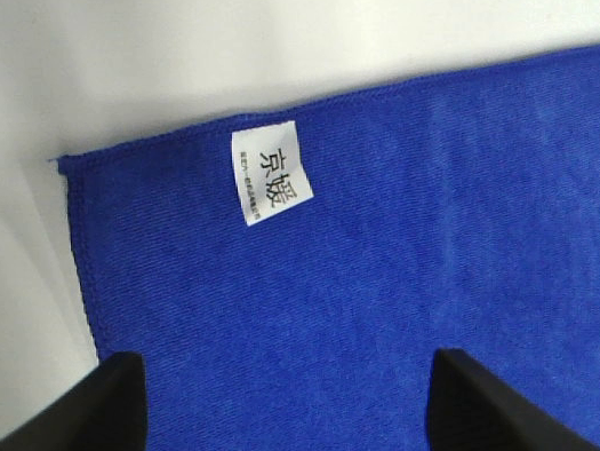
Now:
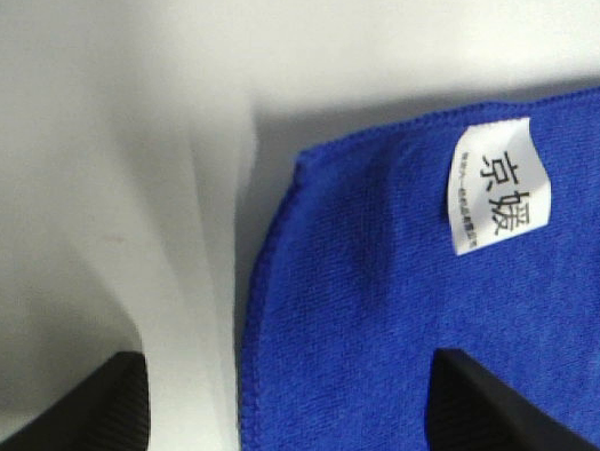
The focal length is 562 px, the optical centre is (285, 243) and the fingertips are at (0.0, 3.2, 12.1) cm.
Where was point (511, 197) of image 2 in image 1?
[278, 179]
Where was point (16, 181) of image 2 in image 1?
out of view
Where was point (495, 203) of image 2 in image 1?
[269, 184]
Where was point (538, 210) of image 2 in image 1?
[300, 185]
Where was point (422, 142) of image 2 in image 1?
[194, 147]
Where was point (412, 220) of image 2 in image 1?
[214, 204]
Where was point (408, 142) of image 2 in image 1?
[180, 148]
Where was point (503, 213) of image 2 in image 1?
[273, 191]
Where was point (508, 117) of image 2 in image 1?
[265, 123]
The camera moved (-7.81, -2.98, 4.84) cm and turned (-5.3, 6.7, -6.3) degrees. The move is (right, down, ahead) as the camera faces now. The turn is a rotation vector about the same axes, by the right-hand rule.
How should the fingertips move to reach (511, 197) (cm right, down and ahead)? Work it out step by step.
Same point in image 1: (278, 179)
Lens distortion: small
With the camera's turn undone = (278, 179) rotated by (5.3, -6.7, 6.3) degrees = (222, 121)
Shift in x = 222 - 511 = -289 px
Pixels from centre = 222 - 285 = -63 px
Depth = (focal length * move right - pixels from centre * move ahead) / shift = (562 * (-7.81) - (-63) * 4.84) / (-289) = (-4389.22 - (-304.92)) / (-289) = -4084.3 / (-289) = 14.1 cm
Right of the camera = (x - centre x) * depth / focal length = (511 - 285) * 14.1 / 562 = 5.7 cm
Down from the camera = (y - centre y) * depth / focal length = (197 - 243) * 14.1 / 562 = -1.2 cm
Offset = (right, down, depth) - fingertips = (5.7, -1.2, 14.1) - (0.0, 3.2, 12.1) = (5.7, -4.4, 2.0) cm
Would the fingertips close on that exact spot? no
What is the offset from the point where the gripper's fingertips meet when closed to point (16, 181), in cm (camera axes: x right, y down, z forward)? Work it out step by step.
Same point in image 1: out of view, so can't triangulate
Depth by eye: about 10.1 cm
Right of the camera = (x - centre x) * depth / focal length = (16 - 285) * 10.1 / 562 = -4.8 cm
Down from the camera = (y - centre y) * depth / focal length = (181 - 243) * 10.1 / 562 = -1.1 cm
Offset = (right, down, depth) - fingertips = (-4.8, -1.1, 10.1) - (0.0, 3.2, 12.1) = (-4.8, -4.3, -2.0) cm
Would the fingertips close on that exact spot? no
